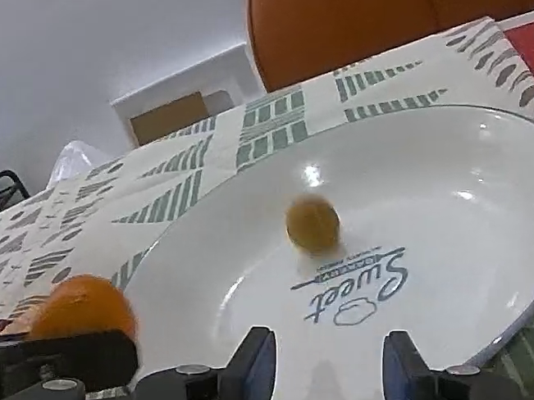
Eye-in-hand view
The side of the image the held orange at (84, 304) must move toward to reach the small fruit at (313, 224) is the right.
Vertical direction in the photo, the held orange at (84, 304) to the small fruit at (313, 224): up.
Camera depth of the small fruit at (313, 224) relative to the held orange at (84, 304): farther.
